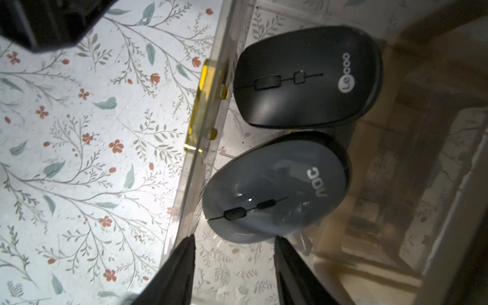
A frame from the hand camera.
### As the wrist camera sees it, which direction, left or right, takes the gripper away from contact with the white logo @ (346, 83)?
Left.

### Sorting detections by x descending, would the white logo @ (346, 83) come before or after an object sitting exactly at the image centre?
Before.

